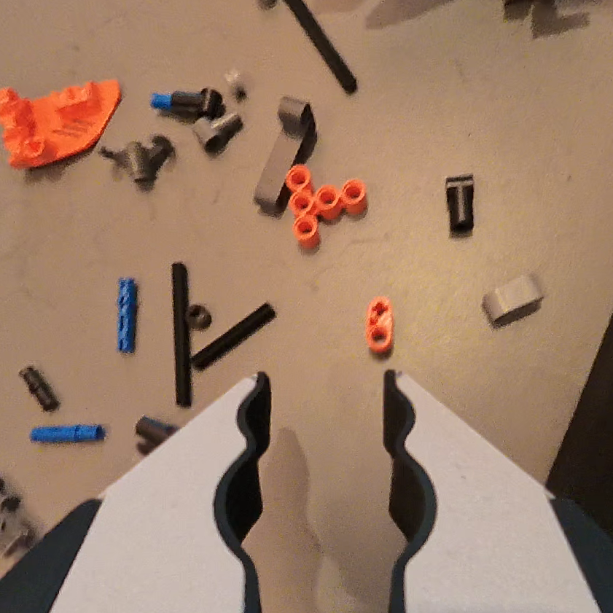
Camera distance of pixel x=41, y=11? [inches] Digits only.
9.6
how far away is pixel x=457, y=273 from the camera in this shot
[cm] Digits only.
18.3
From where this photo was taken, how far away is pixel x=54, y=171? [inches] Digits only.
8.8
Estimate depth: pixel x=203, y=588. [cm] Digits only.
7.2
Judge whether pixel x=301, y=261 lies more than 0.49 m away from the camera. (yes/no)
no
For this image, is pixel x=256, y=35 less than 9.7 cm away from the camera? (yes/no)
no
